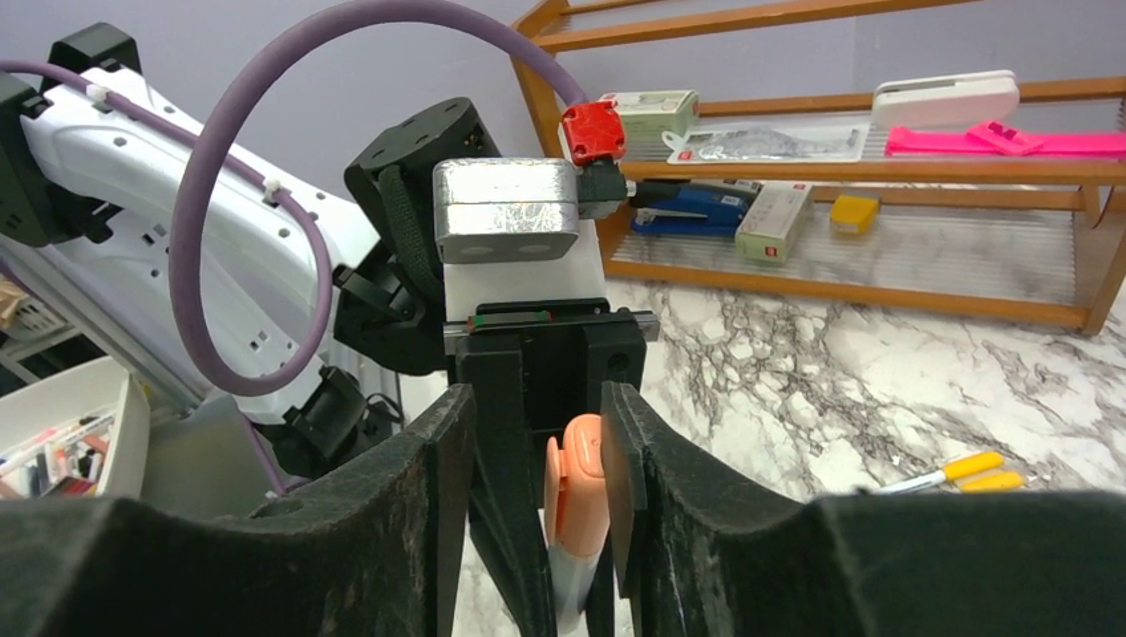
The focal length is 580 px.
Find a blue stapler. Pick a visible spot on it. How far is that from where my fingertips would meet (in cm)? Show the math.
Where the fingertips would meet: at (540, 393), depth ≈ 14.9 cm
Blue stapler: at (681, 206), depth ≈ 70.3 cm
Forward = object depth − fingertip depth = 70.3 − 14.9 = 55.4 cm
Right of the fingertips ≈ 14.7 cm
Down from the fingertips ≈ -16.0 cm
Total distance = √(forward² + right² + down²) = √(55.4² + 14.7² + (-16.0)²) = 59.5 cm
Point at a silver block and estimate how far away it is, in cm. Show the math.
Pixel: (506, 199)
Opposite edges: (436, 212), (576, 207)
Apparent span = √((576 − 436)² + (212 − 207)²) = 140 px
Physical span ≈ 4.0 cm
Depth = focal length × physical span ÷ apparent span = 580 × 4.0 ÷ 140 = 16.6 cm
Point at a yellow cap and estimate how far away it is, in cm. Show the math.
Pixel: (987, 461)
Opposite edges: (944, 474), (1001, 456)
Apparent span = √((1001 − 944)² + (474 − 456)²) = 60 px
Physical span ≈ 4.3 cm
Depth = focal length × physical span ÷ apparent span = 580 × 4.3 ÷ 60 = 41.6 cm
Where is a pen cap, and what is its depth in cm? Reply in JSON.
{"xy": [576, 504], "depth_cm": 14.6}
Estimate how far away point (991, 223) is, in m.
0.592
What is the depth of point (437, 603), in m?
0.097
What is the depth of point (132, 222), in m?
0.368
